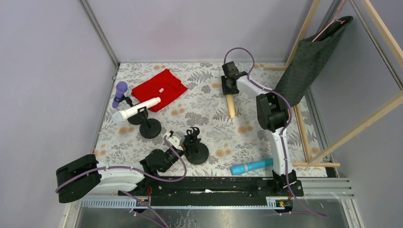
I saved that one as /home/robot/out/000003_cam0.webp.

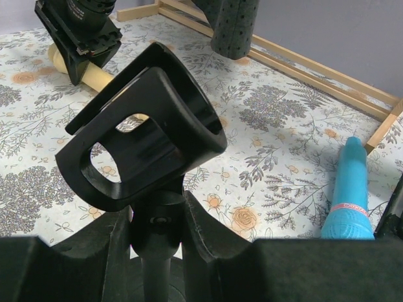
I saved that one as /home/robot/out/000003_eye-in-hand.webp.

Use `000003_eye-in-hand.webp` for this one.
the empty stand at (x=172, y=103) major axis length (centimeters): 5.3
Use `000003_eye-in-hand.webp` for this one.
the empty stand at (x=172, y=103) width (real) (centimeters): 3.7
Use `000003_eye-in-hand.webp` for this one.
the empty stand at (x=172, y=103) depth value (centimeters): 7.0
